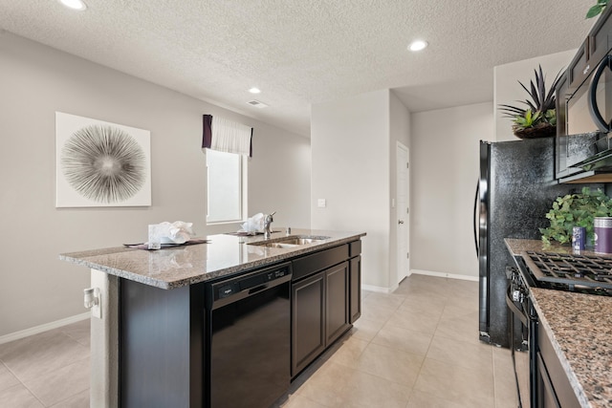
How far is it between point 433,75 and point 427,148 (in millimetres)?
1640

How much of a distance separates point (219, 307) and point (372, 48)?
9.09ft

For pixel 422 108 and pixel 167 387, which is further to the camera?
pixel 422 108

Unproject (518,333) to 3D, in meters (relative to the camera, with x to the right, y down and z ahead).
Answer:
(1.21, 0.74, 1.67)

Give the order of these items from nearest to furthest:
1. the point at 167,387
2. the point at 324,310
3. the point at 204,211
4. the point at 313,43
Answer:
the point at 167,387
the point at 324,310
the point at 313,43
the point at 204,211

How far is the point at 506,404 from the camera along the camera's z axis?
180cm

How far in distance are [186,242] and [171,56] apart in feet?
6.91

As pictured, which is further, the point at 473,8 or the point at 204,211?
the point at 204,211

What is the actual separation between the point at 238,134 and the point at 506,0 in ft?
12.7

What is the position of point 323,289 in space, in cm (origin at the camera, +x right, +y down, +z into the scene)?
(14, 66, 225)

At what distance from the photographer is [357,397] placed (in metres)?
1.88

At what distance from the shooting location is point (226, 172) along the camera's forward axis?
500 cm

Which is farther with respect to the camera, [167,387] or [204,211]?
[204,211]

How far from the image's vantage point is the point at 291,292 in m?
1.88

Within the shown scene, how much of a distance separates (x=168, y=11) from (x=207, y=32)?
35cm

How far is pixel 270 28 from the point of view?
2.58 meters

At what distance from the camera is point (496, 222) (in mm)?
2416

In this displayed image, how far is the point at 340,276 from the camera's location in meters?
2.53

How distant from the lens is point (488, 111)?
4469 millimetres

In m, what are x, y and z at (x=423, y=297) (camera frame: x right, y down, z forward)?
(1.51, 1.21, 3.80)

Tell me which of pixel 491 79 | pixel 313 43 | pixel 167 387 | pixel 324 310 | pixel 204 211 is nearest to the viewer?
pixel 167 387

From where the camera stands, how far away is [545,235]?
7.00ft

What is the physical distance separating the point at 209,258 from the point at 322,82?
2.94 meters
